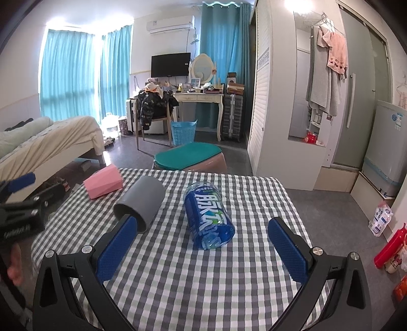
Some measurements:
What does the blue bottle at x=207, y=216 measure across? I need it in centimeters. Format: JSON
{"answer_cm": 6.2}
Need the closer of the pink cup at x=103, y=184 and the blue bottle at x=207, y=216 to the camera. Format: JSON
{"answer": "blue bottle"}
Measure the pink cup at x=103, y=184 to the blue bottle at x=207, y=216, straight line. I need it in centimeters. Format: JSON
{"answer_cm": 26.8}
